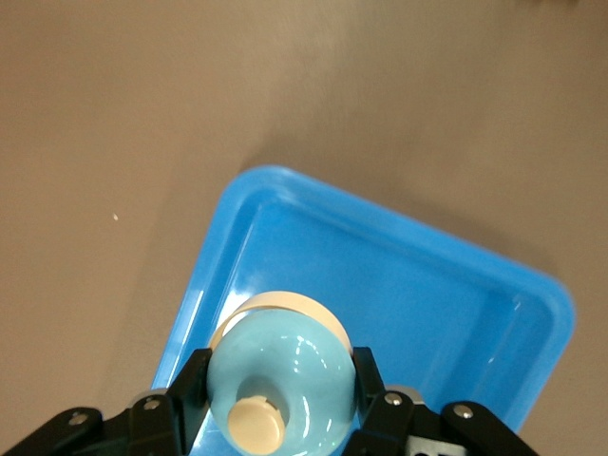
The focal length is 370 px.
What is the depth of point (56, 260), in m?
0.274
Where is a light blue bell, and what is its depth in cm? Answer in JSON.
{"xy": [295, 366], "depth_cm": 12.1}
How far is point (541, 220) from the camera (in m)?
0.276
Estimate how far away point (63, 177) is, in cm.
26.4
